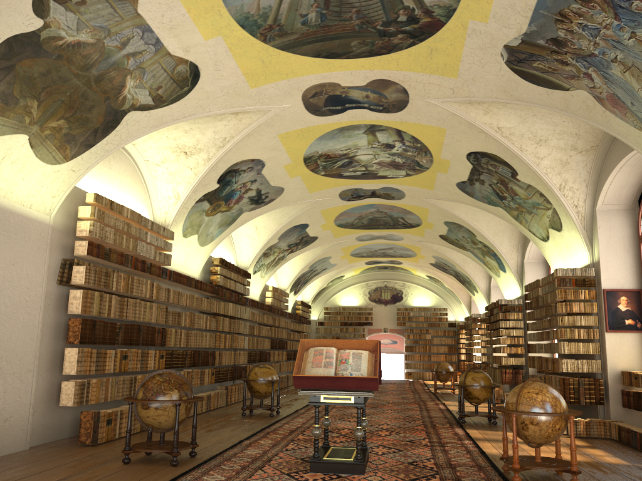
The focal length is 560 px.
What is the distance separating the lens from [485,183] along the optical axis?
16024 millimetres

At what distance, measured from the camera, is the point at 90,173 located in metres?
11.9

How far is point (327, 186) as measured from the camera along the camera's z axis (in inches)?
752

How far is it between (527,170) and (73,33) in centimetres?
1030

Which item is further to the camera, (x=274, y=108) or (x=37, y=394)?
(x=274, y=108)

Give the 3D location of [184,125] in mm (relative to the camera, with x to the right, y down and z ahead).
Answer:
(-3160, -2910, 12823)

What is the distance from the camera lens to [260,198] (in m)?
17.9

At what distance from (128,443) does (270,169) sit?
937 cm

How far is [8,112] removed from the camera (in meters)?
8.51

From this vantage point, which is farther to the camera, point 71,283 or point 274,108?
point 274,108

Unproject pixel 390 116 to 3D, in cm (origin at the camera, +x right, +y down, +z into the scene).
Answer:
(170, -330, 1354)

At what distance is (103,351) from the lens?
11.2 m

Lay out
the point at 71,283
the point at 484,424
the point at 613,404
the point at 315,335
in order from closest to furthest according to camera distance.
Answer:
the point at 71,283
the point at 613,404
the point at 484,424
the point at 315,335

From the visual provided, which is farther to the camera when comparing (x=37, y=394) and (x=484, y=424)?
(x=484, y=424)

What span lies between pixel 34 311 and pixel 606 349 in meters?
12.0

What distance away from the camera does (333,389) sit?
819 centimetres

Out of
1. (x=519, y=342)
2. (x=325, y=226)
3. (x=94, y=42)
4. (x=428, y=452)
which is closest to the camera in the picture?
(x=94, y=42)

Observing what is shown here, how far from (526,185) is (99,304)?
419 inches

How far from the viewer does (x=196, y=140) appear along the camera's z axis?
1356 centimetres

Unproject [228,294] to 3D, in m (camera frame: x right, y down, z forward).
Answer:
(-3.24, 1.51, 19.47)

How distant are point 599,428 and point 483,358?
16118 mm

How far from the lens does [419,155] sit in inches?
625

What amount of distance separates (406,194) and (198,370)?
942 cm
